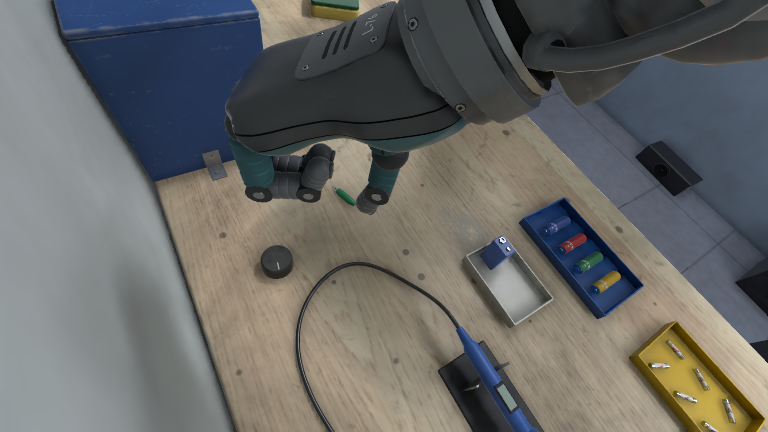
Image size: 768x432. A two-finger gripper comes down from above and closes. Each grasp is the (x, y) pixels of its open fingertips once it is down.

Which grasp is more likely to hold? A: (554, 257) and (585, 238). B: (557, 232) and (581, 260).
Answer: A

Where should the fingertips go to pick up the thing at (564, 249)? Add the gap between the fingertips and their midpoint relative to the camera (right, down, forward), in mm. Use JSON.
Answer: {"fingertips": [[560, 236], [577, 255]], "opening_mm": 35, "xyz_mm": [271, 44, 509]}

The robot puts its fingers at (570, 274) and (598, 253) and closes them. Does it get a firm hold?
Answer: Yes

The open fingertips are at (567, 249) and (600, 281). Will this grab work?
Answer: No

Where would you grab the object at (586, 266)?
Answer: [[576, 254], [593, 274]]

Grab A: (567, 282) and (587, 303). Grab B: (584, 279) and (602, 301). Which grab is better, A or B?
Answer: B

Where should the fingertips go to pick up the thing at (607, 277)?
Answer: [[592, 273], [611, 294]]

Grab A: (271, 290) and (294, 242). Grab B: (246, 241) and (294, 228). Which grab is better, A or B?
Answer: A

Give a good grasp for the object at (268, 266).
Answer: [[250, 269], [301, 259]]

